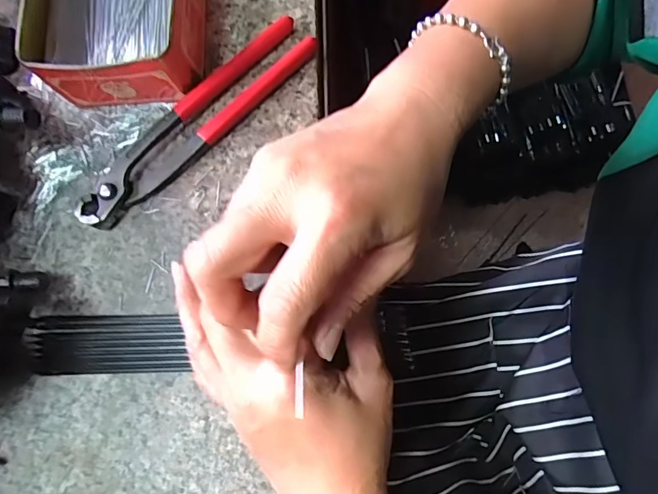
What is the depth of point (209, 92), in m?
0.301
